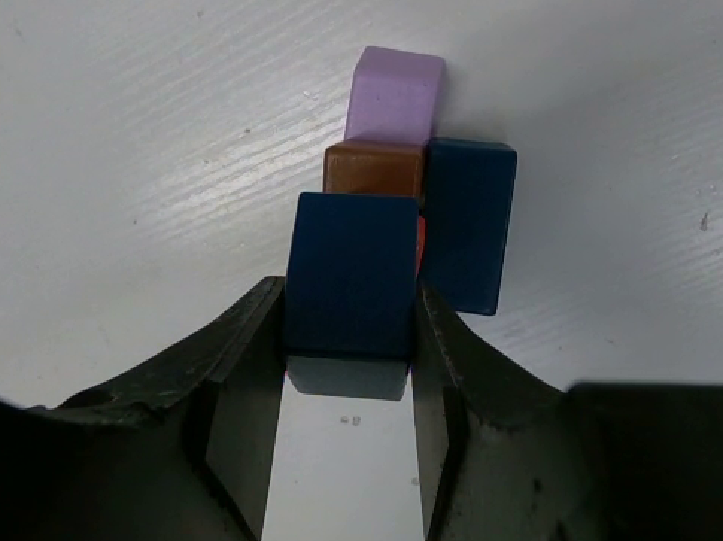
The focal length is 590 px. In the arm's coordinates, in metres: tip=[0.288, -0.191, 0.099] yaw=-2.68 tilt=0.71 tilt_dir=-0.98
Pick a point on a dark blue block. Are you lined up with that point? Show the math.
Dark blue block: pixel (348, 269)
Spot straight below the gripper: (347, 294)
Gap right in the picture ~ 0.002 m
Gap up in the picture ~ 0.010 m
Picture right, in the arm's axes = (cos(yaw), sin(yaw)) = (cos(-2.68), sin(-2.68)) = (-0.895, -0.445)
Picture up, in the arm's axes = (-sin(yaw), cos(yaw)) = (0.445, -0.895)
Move = gap right * picture right + gap up * picture up = 0.002 * (-0.895, -0.445) + 0.010 * (0.445, -0.895) = (0.003, -0.010) m
New position = tip + move = (0.288, -0.191) + (0.003, -0.010) = (0.291, -0.201) m
Distance to move = sqrt(0.003**2 + (-0.010)**2) = 0.010 m
Lined up (within 0.02 m)? 0.010 < 0.02, so yes
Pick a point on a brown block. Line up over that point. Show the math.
Brown block: pixel (376, 169)
Spot straight below the gripper: (347, 294)
Gap right in the picture ~ 0.004 m
Gap up in the picture ~ 0.030 m
Picture right, in the arm's axes = (cos(yaw), sin(yaw)) = (cos(-2.68), sin(-2.68)) = (-0.895, -0.445)
Picture up, in the arm's axes = (-sin(yaw), cos(yaw)) = (0.445, -0.895)
Move = gap right * picture right + gap up * picture up = 0.004 * (-0.895, -0.445) + 0.030 * (0.445, -0.895) = (0.010, -0.029) m
New position = tip + move = (0.288, -0.191) + (0.010, -0.029) = (0.298, -0.220) m
Distance to move = sqrt(0.010**2 + (-0.029)**2) = 0.031 m
Lined up already (within 0.02 m)? 0.031 >= 0.02, so no
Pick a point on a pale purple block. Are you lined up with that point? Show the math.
Pale purple block: pixel (397, 99)
Spot straight below the gripper: (347, 294)
Gap right in the picture ~ 0.007 m
Gap up in the picture ~ 0.051 m
Picture right, in the arm's axes = (cos(yaw), sin(yaw)) = (cos(-2.68), sin(-2.68)) = (-0.895, -0.445)
Picture up, in the arm's axes = (-sin(yaw), cos(yaw)) = (0.445, -0.895)
Move = gap right * picture right + gap up * picture up = 0.007 * (-0.895, -0.445) + 0.051 * (0.445, -0.895) = (0.016, -0.049) m
New position = tip + move = (0.288, -0.191) + (0.016, -0.049) = (0.304, -0.240) m
Distance to move = sqrt(0.016**2 + (-0.049)**2) = 0.052 m
Lined up (within 0.02 m)? 0.052 >= 0.02, so no
